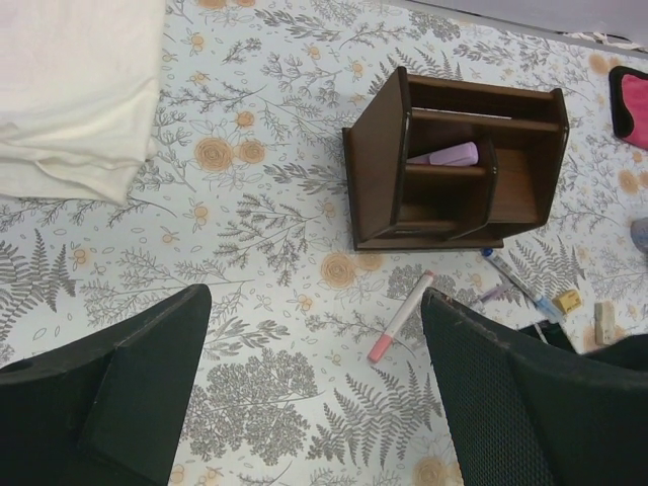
Operator check: the organizer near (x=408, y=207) left or right of TCP? right
remaining fingertip advance to the organizer, in centimetres? Number only. 24.8
